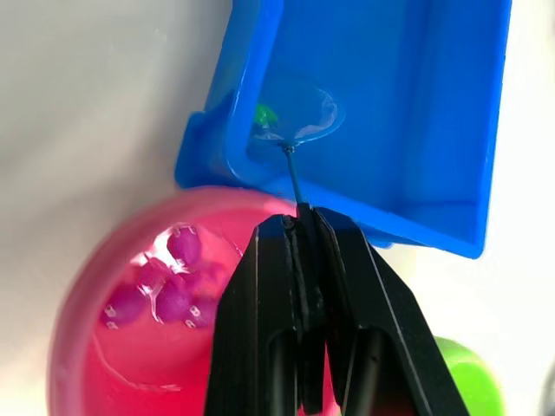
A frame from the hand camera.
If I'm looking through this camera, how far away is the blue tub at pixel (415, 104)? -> 0.27 meters
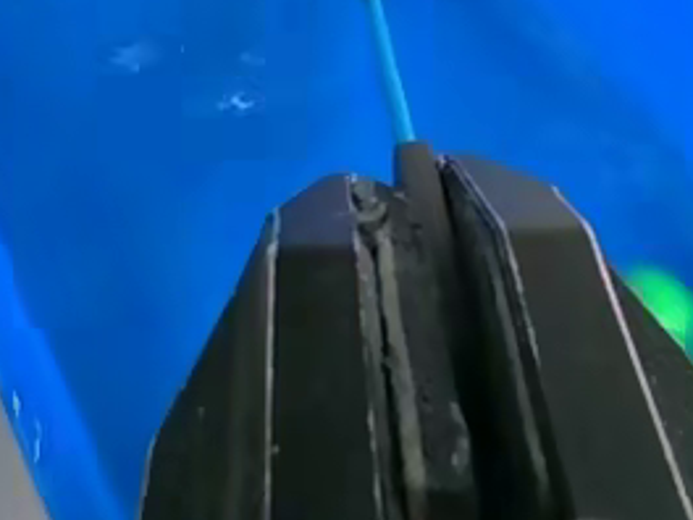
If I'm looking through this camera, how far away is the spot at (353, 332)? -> 0.07 meters
